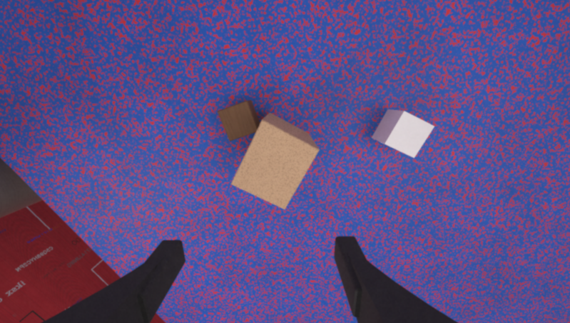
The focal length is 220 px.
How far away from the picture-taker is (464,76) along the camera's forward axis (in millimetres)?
251

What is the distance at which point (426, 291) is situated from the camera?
0.336 m

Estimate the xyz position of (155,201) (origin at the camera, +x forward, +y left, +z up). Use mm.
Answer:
(294, 174, -54)

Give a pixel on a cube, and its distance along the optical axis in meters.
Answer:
[239, 120], 0.231 meters

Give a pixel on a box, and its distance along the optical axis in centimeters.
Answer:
(275, 161), 18.4 centimeters

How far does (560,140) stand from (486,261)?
18.6 cm

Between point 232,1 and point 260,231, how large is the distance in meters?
0.277

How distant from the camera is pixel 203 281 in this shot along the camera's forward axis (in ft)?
1.087

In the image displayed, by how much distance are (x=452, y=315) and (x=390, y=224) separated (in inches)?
8.21

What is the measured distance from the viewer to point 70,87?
0.836 ft

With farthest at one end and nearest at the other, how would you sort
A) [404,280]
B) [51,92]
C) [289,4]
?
1. [404,280]
2. [51,92]
3. [289,4]

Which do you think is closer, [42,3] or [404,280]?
[42,3]

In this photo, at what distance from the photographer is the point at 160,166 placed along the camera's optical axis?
28.1cm

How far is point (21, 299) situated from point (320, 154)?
55.2 cm

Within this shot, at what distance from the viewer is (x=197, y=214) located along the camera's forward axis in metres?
0.299

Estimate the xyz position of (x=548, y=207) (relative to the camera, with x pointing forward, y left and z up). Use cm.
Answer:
(29.6, -36.1, -6.3)

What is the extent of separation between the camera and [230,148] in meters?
0.274

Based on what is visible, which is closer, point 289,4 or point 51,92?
point 289,4

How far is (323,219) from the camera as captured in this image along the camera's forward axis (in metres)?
0.302
